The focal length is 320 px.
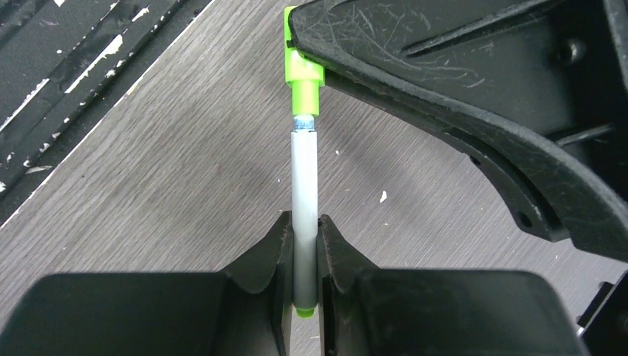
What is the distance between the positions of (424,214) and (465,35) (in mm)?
228

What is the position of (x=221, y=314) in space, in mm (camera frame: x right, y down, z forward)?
(-12, 17, 42)

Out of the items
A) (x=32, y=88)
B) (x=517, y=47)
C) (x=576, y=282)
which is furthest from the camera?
(x=576, y=282)

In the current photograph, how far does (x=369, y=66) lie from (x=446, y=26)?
2.6 centimetres

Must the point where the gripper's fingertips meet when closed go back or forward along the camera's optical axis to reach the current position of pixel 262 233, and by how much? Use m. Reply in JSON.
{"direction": "forward", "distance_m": 0.089}

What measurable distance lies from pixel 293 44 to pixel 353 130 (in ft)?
0.48

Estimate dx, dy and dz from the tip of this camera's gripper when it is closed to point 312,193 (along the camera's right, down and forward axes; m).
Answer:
(0.004, -0.014, -0.038)

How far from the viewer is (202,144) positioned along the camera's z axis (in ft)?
0.66

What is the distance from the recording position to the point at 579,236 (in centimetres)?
9.9

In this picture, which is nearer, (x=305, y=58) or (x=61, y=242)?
(x=305, y=58)

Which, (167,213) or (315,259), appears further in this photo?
(167,213)

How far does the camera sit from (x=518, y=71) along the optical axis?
0.315ft

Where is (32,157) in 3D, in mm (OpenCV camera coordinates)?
(-148, -13, 169)

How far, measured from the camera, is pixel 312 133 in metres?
0.11

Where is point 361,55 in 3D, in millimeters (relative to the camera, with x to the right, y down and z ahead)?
(15, -38, 97)

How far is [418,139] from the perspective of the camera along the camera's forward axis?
271 mm

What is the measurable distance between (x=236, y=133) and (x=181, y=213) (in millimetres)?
64

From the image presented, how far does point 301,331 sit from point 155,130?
0.679 ft

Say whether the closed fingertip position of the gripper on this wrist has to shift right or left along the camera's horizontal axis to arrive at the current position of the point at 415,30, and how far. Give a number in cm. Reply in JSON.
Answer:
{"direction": "right", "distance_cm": 3.5}

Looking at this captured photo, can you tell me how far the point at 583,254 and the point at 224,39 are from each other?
553 millimetres

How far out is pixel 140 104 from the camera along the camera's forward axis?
0.18 meters

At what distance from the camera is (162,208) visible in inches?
8.04

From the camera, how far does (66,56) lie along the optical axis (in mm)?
162

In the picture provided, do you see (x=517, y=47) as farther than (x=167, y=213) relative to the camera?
No

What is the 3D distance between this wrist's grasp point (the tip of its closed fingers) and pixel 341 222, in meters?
0.12

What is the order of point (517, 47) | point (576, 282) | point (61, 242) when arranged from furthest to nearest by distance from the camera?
1. point (576, 282)
2. point (61, 242)
3. point (517, 47)

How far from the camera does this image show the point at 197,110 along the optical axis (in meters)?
0.20
